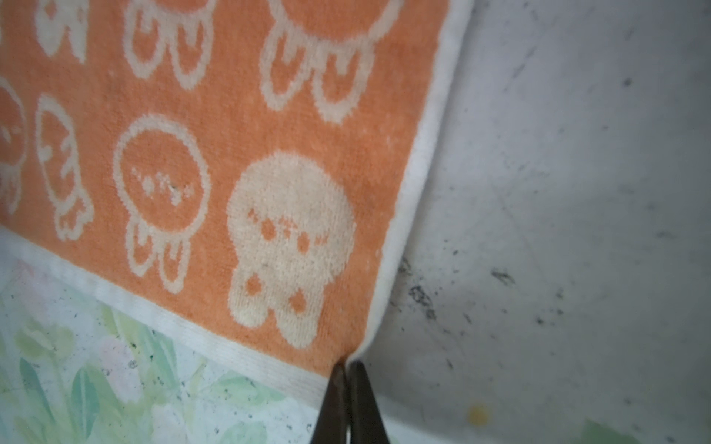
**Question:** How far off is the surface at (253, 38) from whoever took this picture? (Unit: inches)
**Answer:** 3.4 in.

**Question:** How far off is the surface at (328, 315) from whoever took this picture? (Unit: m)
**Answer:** 0.095 m.

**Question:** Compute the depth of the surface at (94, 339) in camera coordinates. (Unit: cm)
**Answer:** 14.6 cm.

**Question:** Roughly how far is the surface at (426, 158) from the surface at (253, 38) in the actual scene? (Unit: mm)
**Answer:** 72 mm.

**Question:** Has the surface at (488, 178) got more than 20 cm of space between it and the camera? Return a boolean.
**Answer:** False

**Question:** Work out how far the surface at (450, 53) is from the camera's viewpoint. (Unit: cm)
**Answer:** 7.3 cm.

